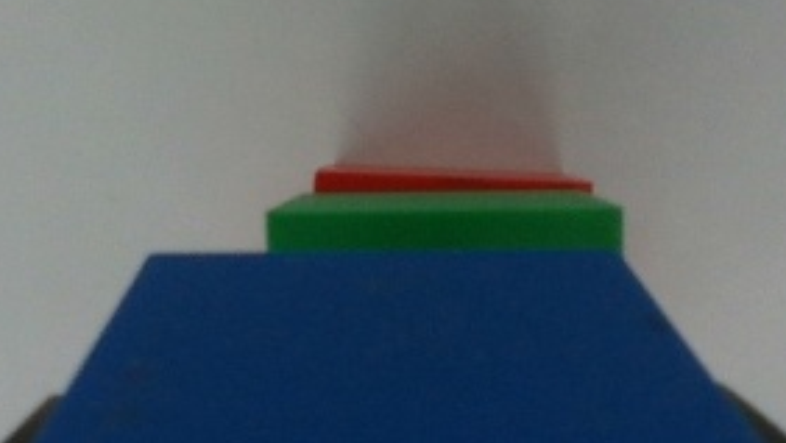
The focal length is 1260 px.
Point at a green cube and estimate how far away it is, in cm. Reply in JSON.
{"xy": [327, 221], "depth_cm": 19.8}
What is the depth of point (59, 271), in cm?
27.2
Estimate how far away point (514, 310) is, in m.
0.126
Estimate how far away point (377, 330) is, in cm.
12.0
